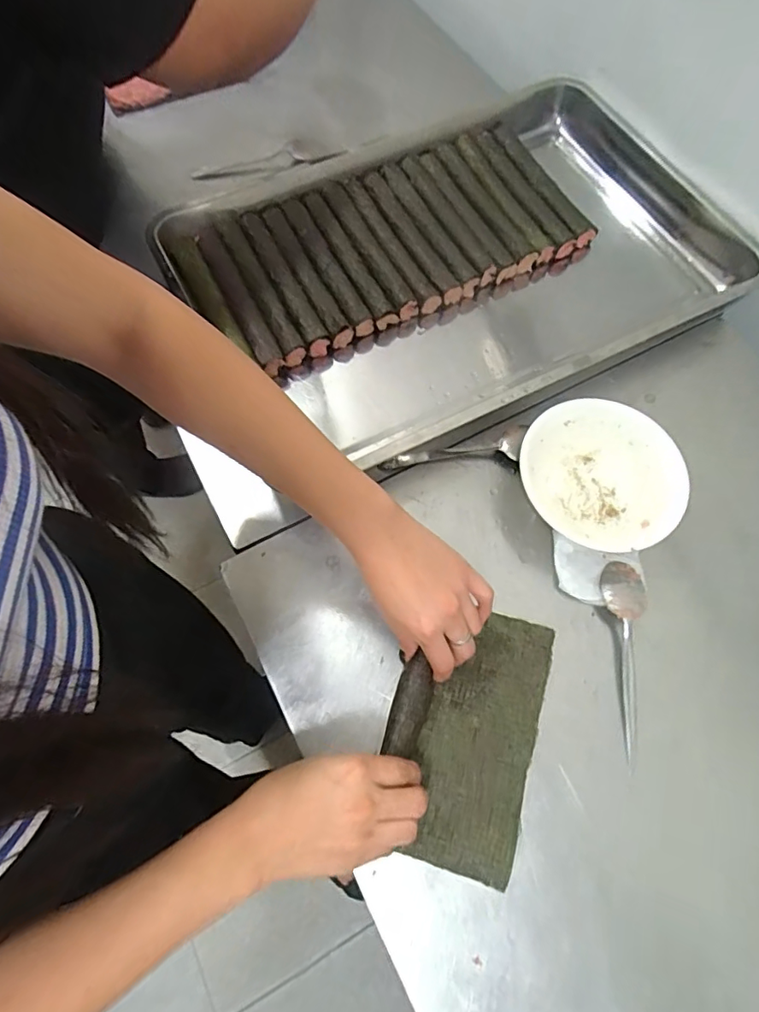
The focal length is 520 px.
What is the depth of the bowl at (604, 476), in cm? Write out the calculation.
Edges: (520, 477), (689, 477)
Actual size ≈ 15.6 cm
Size in pixels = 689 − 520 = 169 px
Depth = focal length × actual size ÷ size in pixels = 520 × 15.6 ÷ 169 = 48.0 cm
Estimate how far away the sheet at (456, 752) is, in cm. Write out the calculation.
Edges: (493, 614), (443, 870)
Actual size ≈ 20.4 cm
Size in pixels = √((493 − 443)² + (870 − 614)²) = 261 px
Depth = focal length × actual size ÷ size in pixels = 520 × 20.4 ÷ 261 = 40.6 cm
